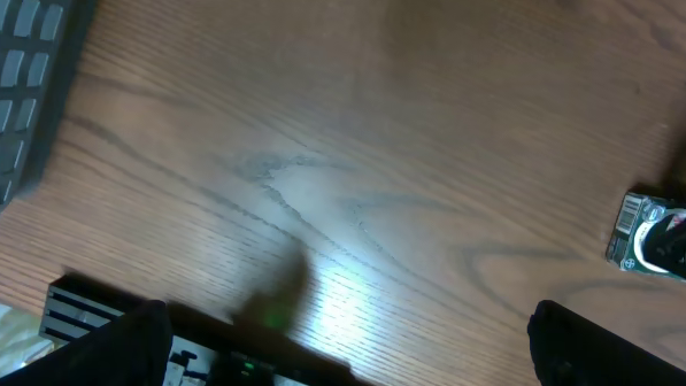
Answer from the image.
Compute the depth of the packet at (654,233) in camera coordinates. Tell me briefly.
Looks like 11.7 in.
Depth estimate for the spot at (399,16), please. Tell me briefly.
About 11.8 in.
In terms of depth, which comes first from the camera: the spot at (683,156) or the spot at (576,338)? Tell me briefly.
the spot at (576,338)
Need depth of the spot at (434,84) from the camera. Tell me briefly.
12.1 in.
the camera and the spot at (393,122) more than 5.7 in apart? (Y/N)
Y
